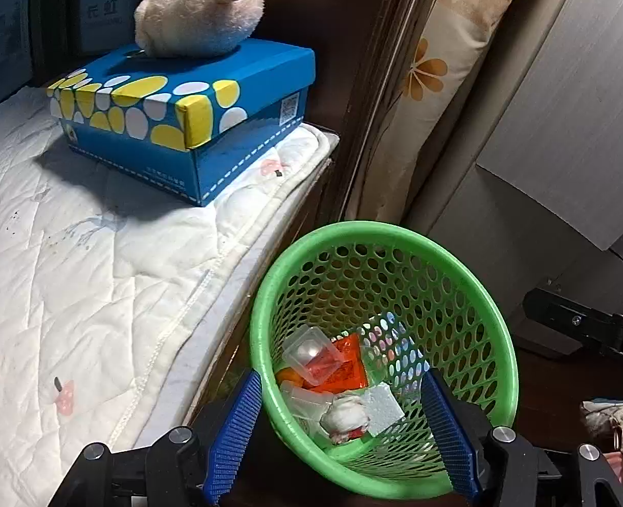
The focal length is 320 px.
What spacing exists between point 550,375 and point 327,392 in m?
0.940

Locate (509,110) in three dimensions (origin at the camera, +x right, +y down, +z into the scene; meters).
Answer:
(0.314, -0.249, 0.406)

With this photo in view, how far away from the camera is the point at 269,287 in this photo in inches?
9.60

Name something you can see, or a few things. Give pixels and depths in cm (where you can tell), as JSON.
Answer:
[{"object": "clear plastic container", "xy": [309, 350]}, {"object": "orange wrapper", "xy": [348, 363], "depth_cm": 41.4}, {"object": "plush toy", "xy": [201, 13]}, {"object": "quilted white mattress", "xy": [58, 273]}, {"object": "blue tissue box", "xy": [197, 104], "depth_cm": 15.8}, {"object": "crumpled white wad", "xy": [345, 416], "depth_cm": 38.6}]

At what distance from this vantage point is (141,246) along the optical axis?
0.196m

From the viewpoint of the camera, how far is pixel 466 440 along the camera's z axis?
0.067 metres

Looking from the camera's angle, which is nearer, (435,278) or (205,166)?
(205,166)

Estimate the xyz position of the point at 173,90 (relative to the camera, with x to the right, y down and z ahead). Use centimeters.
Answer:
(-8.6, -10.2, 16.3)

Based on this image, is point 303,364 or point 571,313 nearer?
point 571,313

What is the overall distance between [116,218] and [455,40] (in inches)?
22.26

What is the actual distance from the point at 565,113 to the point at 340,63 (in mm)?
390

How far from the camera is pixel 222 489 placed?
0.064 m

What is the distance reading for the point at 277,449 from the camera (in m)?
0.602

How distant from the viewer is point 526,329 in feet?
2.499

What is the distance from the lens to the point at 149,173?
21.9 centimetres

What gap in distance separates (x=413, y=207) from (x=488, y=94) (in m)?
0.448

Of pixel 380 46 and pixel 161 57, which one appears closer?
pixel 161 57

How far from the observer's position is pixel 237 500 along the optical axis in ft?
1.677
